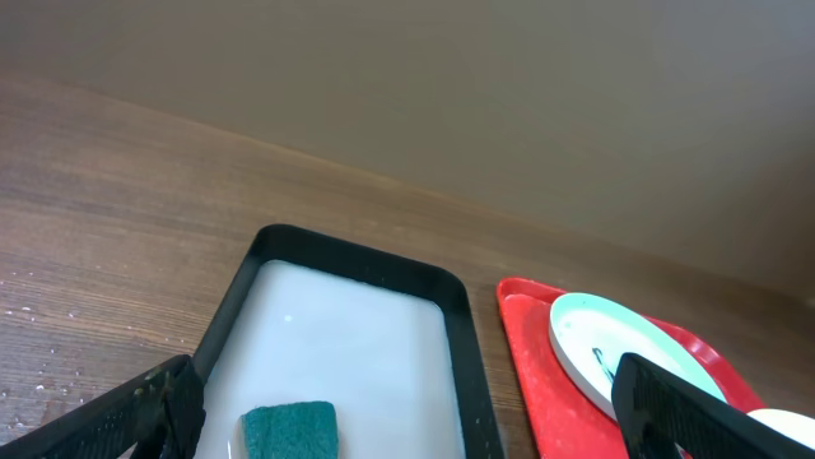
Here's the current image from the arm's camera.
(1) Measured from the gripper fingertips, where does the green sponge sit? Use m and the camera axes x right, y down, z forward, and give x, y, z.
Solution: (-0.061, 0.070, 0.117)
